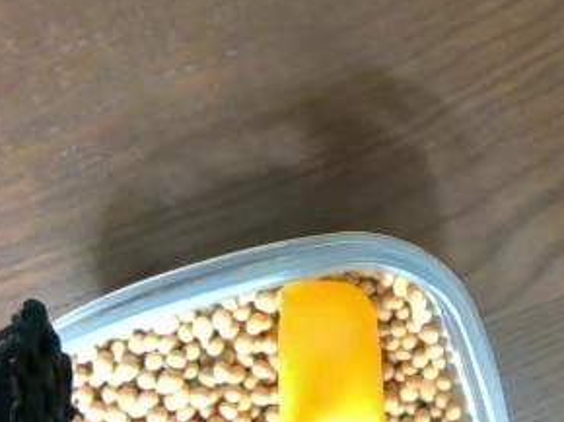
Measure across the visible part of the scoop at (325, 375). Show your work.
Real span: about 3.2 cm
Opposite edges: (278, 377), (383, 374)
Apparent span = sqrt((383 - 278)^2 + (377 - 374)^2) = 105 px
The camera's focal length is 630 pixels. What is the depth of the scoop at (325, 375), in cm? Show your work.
Depth = focal length * real span / apparent span = 630 * 3.2 / 105 = 19.2 cm
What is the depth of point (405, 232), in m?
0.274
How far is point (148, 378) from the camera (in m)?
0.209
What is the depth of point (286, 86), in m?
0.267
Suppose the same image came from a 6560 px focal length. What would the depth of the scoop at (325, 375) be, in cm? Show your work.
Depth = focal length * real span / apparent span = 6560 * 3.2 / 105 = 199.9 cm
